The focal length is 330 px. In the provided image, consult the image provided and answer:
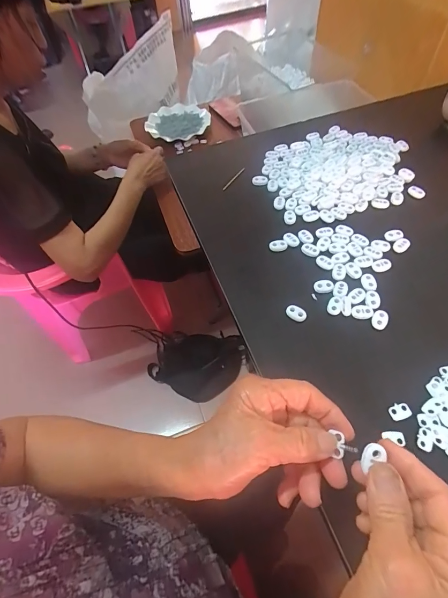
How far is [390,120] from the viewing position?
58.7 cm

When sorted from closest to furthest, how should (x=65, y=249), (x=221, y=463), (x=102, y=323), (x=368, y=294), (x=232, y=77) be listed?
(x=221, y=463) < (x=368, y=294) < (x=65, y=249) < (x=102, y=323) < (x=232, y=77)

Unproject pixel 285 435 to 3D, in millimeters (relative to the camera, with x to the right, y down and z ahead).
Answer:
(41, 92, 220)

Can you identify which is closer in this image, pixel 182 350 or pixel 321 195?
pixel 321 195

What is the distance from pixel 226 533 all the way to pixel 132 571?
12.80 inches

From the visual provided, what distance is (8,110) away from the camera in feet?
2.344

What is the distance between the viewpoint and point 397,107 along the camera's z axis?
0.588m

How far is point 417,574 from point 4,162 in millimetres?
746

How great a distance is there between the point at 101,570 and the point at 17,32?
2.638ft

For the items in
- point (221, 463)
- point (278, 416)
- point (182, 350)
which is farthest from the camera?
point (182, 350)

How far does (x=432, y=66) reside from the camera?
708 millimetres

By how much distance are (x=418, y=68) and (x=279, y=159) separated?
24.09 inches

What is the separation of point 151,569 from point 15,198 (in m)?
0.633

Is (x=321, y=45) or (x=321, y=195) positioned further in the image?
(x=321, y=45)

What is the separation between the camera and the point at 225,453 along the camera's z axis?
21.0cm

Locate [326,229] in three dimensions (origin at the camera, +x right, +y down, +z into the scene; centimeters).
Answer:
(13.2, -8.9, 42.1)

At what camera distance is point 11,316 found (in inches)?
78.23

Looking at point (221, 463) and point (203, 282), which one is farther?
point (203, 282)

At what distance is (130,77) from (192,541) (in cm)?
153.5

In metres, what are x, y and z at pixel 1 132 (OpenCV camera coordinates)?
(-0.422, -0.314, 0.619)

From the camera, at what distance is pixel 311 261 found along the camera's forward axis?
39.8cm

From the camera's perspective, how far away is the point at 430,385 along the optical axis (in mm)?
310

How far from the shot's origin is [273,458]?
0.211 m
